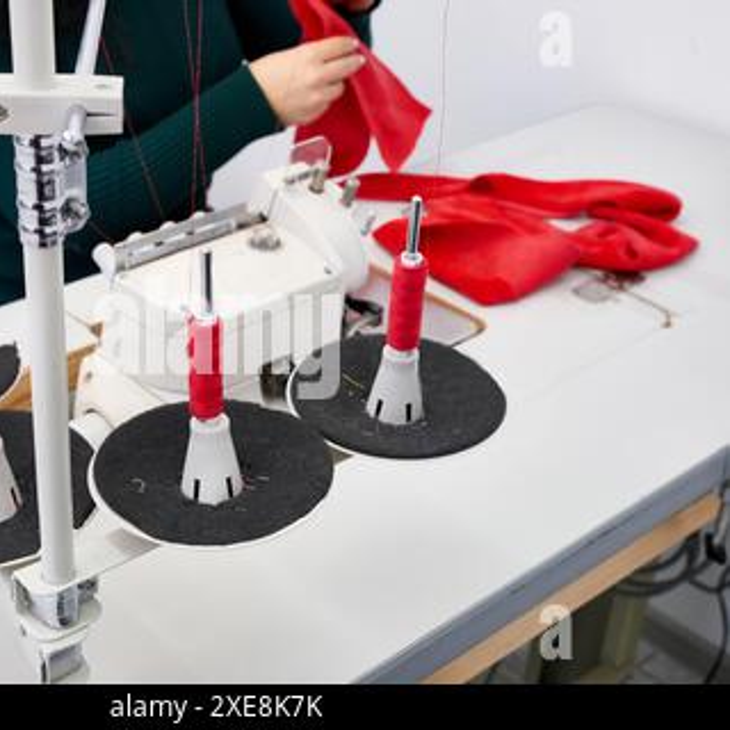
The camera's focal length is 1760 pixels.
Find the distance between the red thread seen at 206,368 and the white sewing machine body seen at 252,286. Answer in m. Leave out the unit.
0.29
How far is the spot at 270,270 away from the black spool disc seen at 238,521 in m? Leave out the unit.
0.35
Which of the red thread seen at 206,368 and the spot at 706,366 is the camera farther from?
spot at 706,366
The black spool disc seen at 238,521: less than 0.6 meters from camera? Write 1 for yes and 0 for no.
0
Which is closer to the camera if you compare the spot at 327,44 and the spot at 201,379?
spot at 201,379
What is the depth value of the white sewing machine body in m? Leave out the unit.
1.44
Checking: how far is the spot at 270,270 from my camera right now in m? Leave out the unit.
1.46
